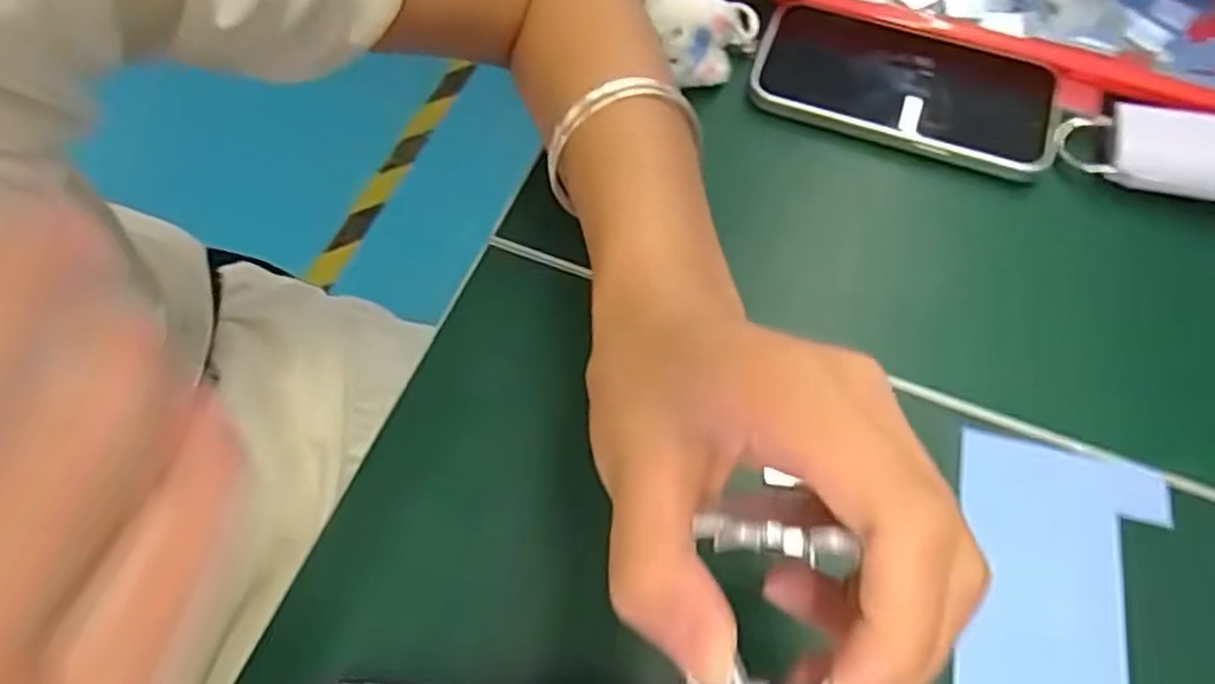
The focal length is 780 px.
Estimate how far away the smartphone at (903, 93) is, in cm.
39.7
